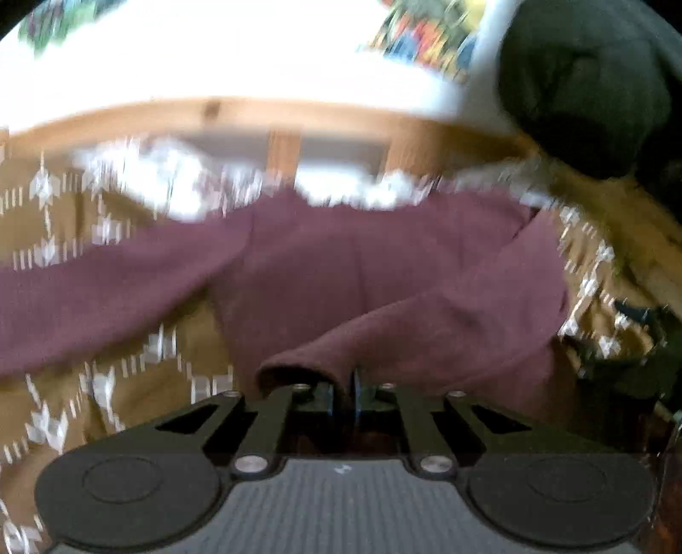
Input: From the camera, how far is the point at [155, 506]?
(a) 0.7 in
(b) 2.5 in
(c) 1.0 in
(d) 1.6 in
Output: (d)
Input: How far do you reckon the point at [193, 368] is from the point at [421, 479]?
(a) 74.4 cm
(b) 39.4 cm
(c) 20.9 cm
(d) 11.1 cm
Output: (c)
